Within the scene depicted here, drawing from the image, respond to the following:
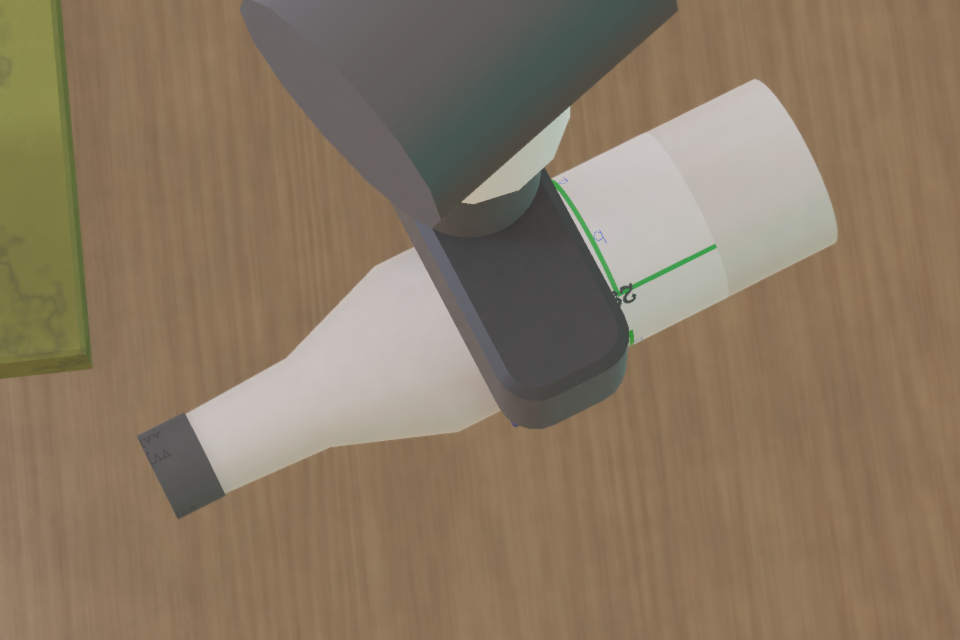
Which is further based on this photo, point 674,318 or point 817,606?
point 817,606

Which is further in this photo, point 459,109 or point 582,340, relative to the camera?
point 582,340

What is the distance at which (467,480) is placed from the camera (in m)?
2.203

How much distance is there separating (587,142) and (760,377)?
0.649 ft

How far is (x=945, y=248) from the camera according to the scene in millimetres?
2244

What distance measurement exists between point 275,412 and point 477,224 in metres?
0.172

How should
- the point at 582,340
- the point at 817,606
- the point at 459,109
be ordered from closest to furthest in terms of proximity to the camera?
the point at 459,109
the point at 582,340
the point at 817,606

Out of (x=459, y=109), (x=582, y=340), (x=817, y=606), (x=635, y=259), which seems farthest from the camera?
(x=817, y=606)

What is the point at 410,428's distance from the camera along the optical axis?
107.3 centimetres

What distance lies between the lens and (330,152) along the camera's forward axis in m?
2.260

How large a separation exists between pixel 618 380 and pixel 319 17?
8.23 inches

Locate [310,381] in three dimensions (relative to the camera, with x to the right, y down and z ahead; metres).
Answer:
(-0.054, 0.020, 1.067)

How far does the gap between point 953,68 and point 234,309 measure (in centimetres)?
51.2

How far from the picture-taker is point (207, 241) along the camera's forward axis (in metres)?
2.243

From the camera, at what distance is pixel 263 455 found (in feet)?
3.504

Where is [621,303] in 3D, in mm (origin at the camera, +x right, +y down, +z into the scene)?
(45, -5, 1068)

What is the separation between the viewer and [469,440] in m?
2.210

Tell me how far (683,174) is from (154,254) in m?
1.205

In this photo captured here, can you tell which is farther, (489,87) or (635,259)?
(635,259)

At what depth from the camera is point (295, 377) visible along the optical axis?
42.09 inches

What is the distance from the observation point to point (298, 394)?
3.500 ft

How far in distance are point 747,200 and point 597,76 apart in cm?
27.2

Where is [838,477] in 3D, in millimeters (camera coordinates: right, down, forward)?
(235, 103, 2204)
